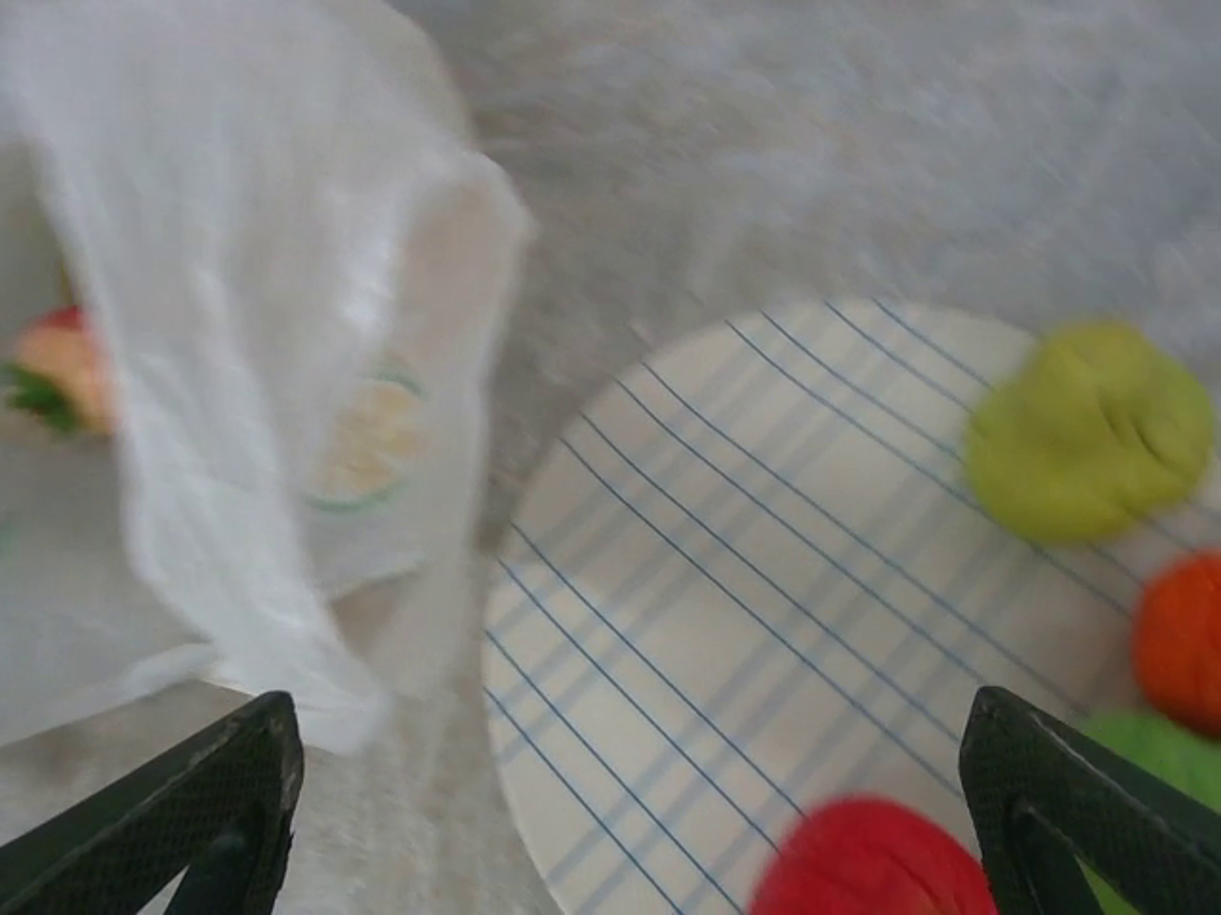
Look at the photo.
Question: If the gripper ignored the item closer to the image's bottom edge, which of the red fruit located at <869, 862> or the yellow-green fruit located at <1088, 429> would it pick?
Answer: the yellow-green fruit

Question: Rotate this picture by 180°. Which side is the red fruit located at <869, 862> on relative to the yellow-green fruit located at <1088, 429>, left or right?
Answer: right

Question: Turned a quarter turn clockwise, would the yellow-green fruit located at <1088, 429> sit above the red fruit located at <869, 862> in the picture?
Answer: no

